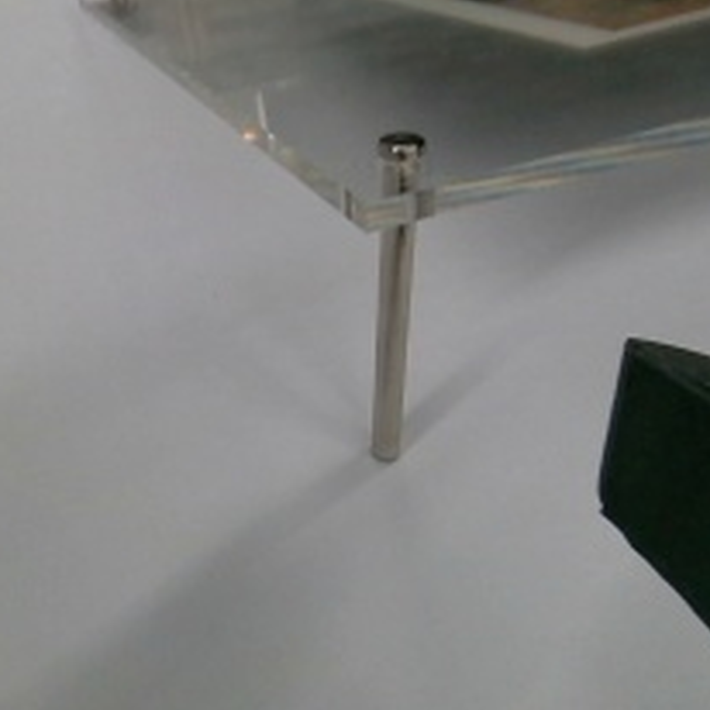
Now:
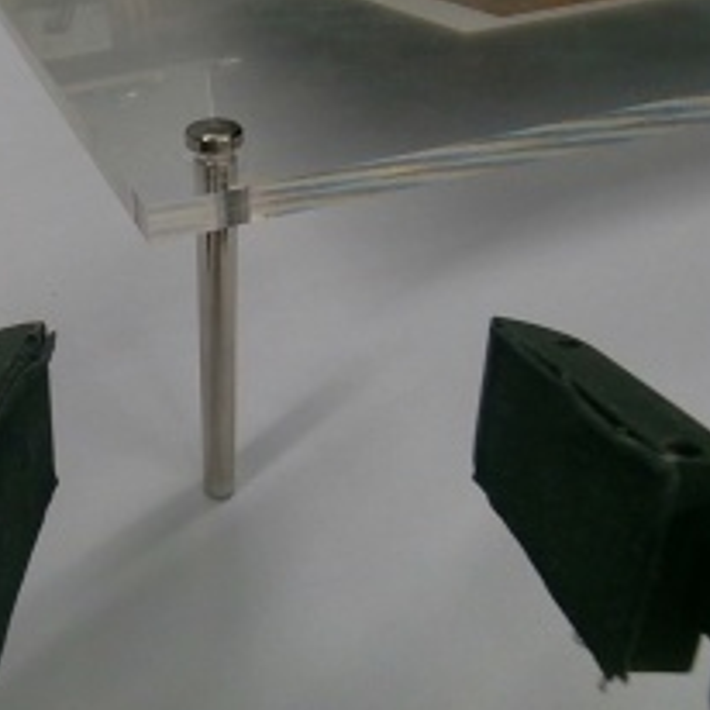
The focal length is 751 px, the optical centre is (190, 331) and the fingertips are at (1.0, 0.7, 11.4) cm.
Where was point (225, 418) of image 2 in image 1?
[395, 388]
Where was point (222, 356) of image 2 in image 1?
[394, 331]
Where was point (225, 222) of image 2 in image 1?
[414, 218]
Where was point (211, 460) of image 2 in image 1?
[380, 426]
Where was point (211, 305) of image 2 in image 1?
[390, 289]
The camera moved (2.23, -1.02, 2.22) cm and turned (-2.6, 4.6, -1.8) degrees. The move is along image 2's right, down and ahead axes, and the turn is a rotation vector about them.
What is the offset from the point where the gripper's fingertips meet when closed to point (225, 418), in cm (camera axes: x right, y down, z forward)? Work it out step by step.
In image 1: (395, 388)
Lens distortion: small
With the camera's turn undone = (395, 388) rotated by (2.6, -4.6, 1.8) degrees = (330, 358)
Disparity in x = 330 - 225 = 105 px
Pixels from centre = 330 - 190 = 140 px
Depth = (focal length · move right - pixels from centre · move ahead) / disparity = (751 · 2.23 - 140 · 2.22) / 105 = (1674.73 - 310.8) / 105 = 1363.93 / 105 = 13.0 cm
Right of the camera = (x - centre x) · depth / focal length = (225 - 190) · 13.0 / 751 = 0.6 cm
Down from the camera = (y - centre y) · depth / focal length = (418 - 331) · 13.0 / 751 = 1.5 cm
Offset = (right, down, depth) - fingertips = (0.6, 1.5, 13.0) - (1.0, 0.7, 11.4) = (-0.4, 0.8, 1.6) cm
Between the fingers? maybe
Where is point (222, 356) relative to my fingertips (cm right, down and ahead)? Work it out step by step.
In image 1: (394, 331)
Lens distortion: small
With the camera's turn undone = (394, 331) rotated by (2.6, -4.6, 1.8) degrees = (331, 303)
Disparity in x = 331 - 222 = 109 px
Pixels from centre = 331 - 190 = 141 px
Depth = (focal length · move right - pixels from centre · move ahead) / disparity = (751 · 2.23 - 141 · 2.22) / 109 = (1674.73 - 313.02) / 109 = 1361.71 / 109 = 12.5 cm
Right of the camera = (x - centre x) · depth / focal length = (222 - 190) · 12.5 / 751 = 0.5 cm
Down from the camera = (y - centre y) · depth / focal length = (356 - 331) · 12.5 / 751 = 0.4 cm
Offset = (right, down, depth) - fingertips = (0.5, 0.4, 12.5) - (1.0, 0.7, 11.4) = (-0.5, -0.3, 1.1) cm
Between the fingers? maybe
